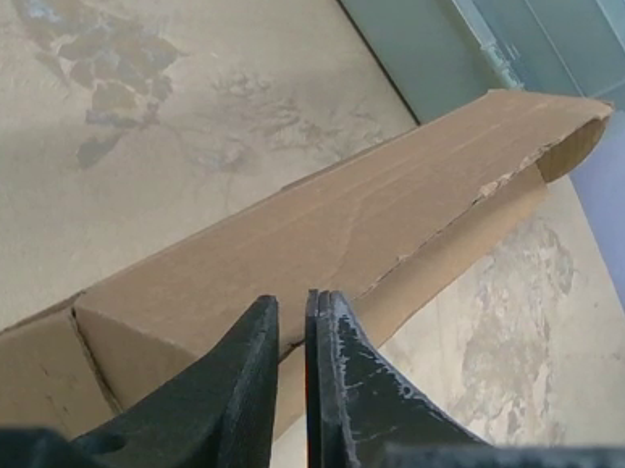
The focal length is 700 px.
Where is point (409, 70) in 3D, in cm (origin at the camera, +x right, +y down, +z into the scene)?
(8.3, -14.0, 58.2)

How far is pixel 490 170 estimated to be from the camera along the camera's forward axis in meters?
0.227

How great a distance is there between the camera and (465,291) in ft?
1.939

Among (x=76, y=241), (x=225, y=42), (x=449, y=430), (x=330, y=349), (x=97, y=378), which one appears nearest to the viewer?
(x=449, y=430)

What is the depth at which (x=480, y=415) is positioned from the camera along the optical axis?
55.5 cm

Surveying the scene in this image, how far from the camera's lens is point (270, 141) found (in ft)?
1.614

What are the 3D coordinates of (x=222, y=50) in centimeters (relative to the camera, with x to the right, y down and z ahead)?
(-6.4, -13.0, 48.7)

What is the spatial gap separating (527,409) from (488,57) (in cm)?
30.1

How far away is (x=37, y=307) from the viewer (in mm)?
354

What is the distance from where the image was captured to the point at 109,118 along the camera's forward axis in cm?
41.2

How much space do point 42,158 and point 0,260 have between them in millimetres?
61

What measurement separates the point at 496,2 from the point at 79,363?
43.4 cm

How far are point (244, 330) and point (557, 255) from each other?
0.647m

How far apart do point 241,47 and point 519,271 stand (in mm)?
338

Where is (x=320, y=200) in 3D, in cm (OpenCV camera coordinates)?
(0.3, -1.0, 21.3)

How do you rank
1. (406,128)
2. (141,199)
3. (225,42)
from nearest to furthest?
(141,199)
(225,42)
(406,128)

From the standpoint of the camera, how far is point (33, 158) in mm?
374

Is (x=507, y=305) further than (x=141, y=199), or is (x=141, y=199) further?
(x=507, y=305)

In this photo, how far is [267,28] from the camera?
0.525 m

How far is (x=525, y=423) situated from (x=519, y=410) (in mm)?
12

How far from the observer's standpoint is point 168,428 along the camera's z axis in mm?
83

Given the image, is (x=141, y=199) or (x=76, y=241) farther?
(x=141, y=199)

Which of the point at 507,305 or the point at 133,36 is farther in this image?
the point at 507,305
